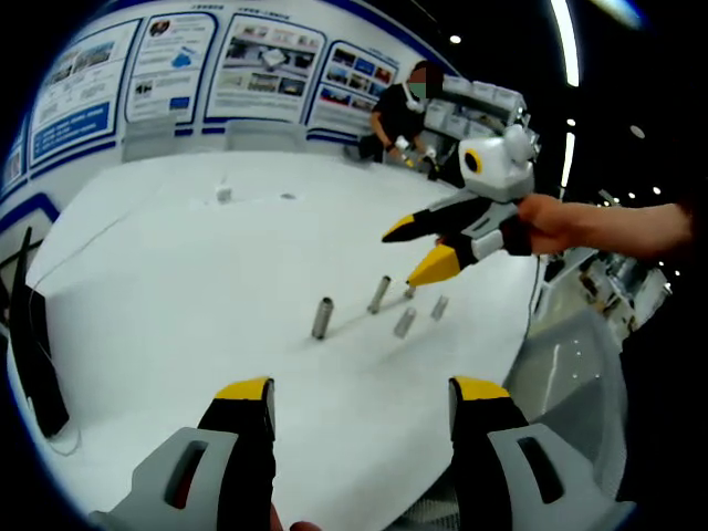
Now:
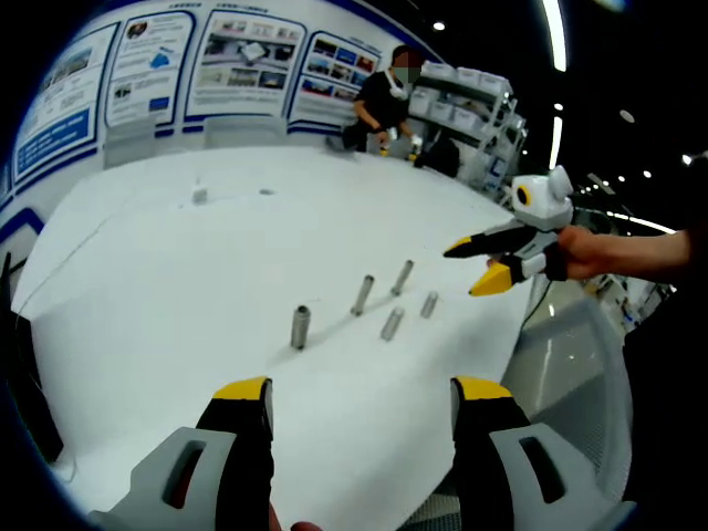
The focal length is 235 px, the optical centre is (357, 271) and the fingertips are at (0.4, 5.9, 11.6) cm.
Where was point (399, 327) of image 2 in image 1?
[411, 326]
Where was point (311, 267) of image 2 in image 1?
[331, 266]
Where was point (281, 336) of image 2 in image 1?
[302, 327]
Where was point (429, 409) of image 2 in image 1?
[433, 408]
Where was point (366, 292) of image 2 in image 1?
[382, 292]
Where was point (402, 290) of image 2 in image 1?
[414, 293]
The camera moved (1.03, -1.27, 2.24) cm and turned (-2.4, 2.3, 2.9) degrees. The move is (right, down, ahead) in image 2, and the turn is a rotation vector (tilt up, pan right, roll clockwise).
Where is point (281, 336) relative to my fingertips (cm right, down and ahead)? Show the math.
Same point in image 1: (302, 327)
Lens distortion: too large to triangulate
Estimated depth ≈ 23.6 cm
Right of the camera ≈ -8.2 cm
Down from the camera ≈ 7.0 cm
From the fingertips = (right, down, depth) − fingertips = (-8.2, 7.0, 23.6) − (0.4, 5.9, 11.6) = (-8.6, 1.1, 12.0) cm
If I closed now, would that point be between the fingertips? no
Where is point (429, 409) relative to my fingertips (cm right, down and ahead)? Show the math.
Same point in image 1: (433, 408)
Lens distortion: too large to triangulate
Estimated depth ≈ 20.8 cm
Right of the camera ≈ 7.5 cm
Down from the camera ≈ 14.6 cm
From the fingertips = (right, down, depth) − fingertips = (7.5, 14.6, 20.8) − (0.4, 5.9, 11.6) = (7.1, 8.7, 9.2) cm
If I closed now, would that point be between the fingertips? no
